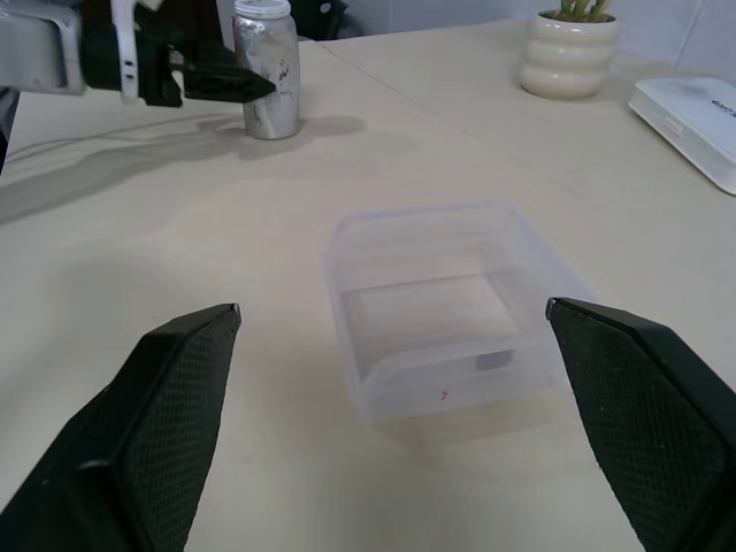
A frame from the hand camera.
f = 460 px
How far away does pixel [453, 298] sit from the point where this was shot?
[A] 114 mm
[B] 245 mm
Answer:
B
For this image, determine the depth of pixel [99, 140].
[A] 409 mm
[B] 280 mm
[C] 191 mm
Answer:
A
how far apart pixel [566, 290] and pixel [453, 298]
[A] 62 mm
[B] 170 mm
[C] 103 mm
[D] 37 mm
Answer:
A
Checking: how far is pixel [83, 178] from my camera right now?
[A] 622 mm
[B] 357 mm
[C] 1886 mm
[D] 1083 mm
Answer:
B
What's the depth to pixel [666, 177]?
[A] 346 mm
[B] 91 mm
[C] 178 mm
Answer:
A
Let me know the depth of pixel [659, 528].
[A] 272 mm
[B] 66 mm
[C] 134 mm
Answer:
B
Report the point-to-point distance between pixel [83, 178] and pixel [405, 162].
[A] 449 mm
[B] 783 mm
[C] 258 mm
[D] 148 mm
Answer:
C
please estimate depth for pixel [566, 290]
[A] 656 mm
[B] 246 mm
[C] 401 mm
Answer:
B
